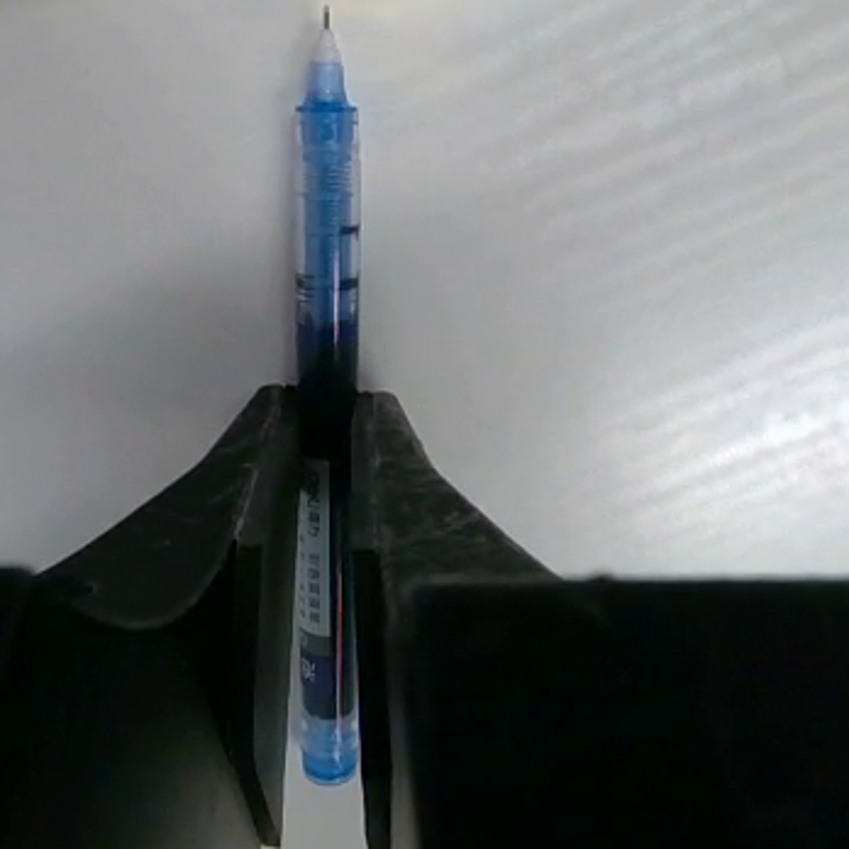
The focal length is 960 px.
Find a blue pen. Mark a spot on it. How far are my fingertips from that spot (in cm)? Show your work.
Where the fingertips would meet: at (327, 408), depth ~ 14.9 cm
Blue pen: at (328, 120), depth ~ 13.6 cm
Ahead = object depth - fingertip depth = 13.6 - 14.9 = -1.3 cm
Right of the fingertips ~ 0.1 cm
Down from the fingertips ~ -4.2 cm
Distance = sqrt(ahead**2 + right**2 + down**2) = sqrt((-1.3)**2 + 0.1**2 + (-4.2)**2) = 4.4 cm
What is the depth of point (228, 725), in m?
0.065
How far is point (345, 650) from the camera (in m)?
0.044
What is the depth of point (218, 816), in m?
0.071
